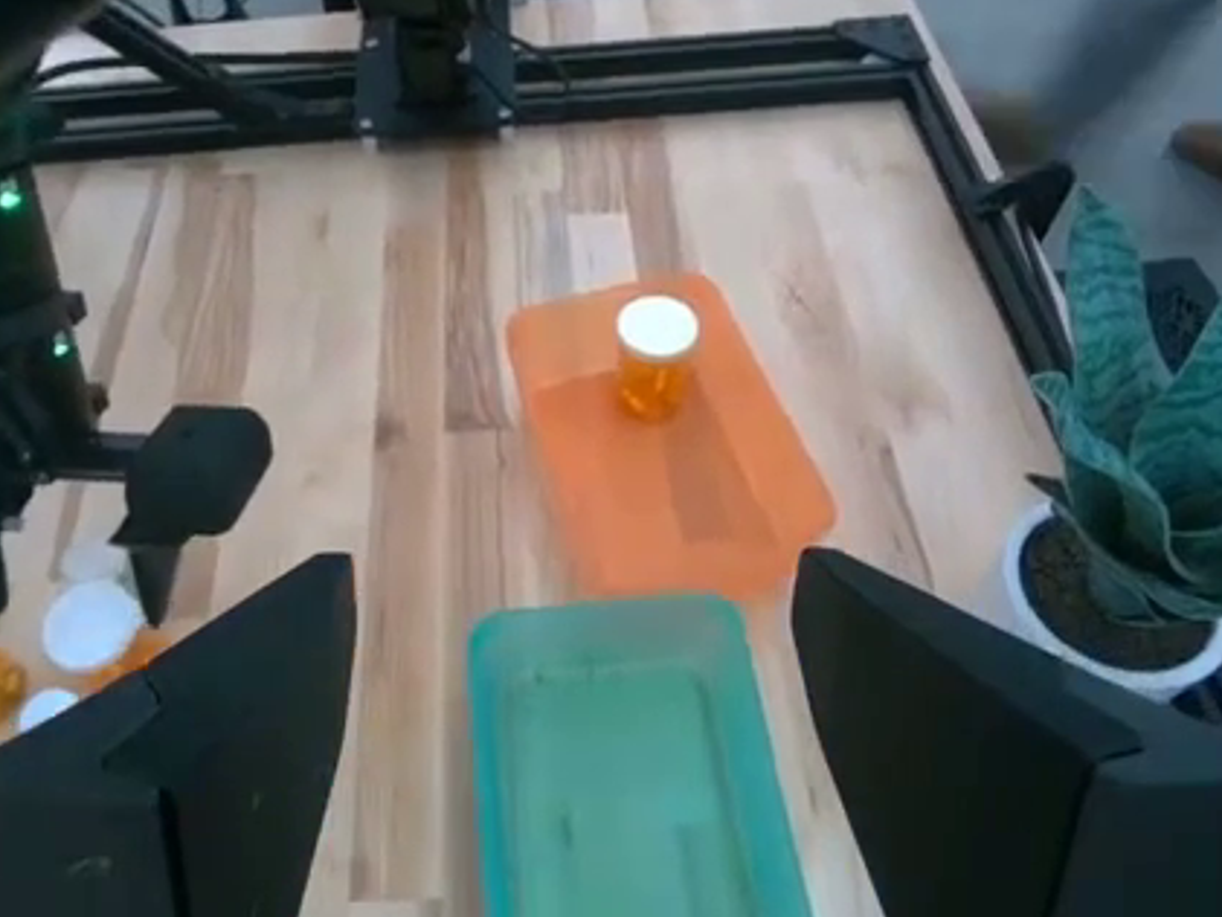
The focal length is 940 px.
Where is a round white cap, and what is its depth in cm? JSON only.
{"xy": [97, 616], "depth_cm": 44.9}
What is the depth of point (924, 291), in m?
0.627
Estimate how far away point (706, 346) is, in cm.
56.2
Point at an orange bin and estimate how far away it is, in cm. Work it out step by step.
Location: (689, 494)
Opposite edges: (546, 484), (785, 413)
Apparent size = √((785 - 546)² + (484 - 413)²) = 249 px
Real size ≈ 14.6 cm
Distance from the camera = focal length × real size / apparent size = 940 × 14.6 / 249 = 55.1 cm
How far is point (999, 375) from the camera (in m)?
0.583
